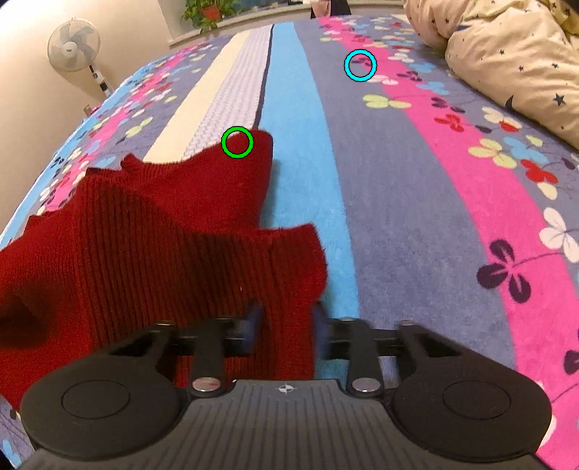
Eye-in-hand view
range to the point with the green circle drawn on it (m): 0.244
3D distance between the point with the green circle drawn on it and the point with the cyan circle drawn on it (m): 0.459
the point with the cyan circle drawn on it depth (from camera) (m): 0.508
